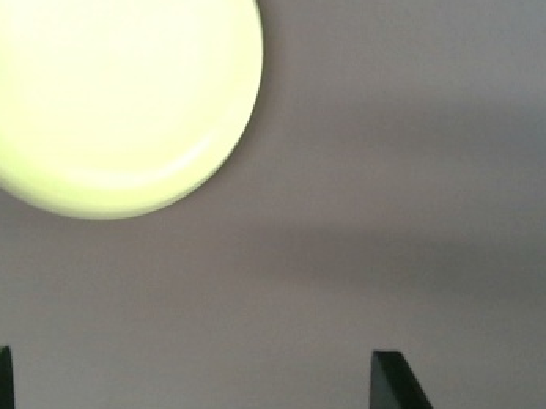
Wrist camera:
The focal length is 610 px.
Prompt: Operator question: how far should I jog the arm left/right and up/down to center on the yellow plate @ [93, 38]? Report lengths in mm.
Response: 70 mm left, 98 mm up

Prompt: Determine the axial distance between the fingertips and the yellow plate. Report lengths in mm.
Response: ~196 mm

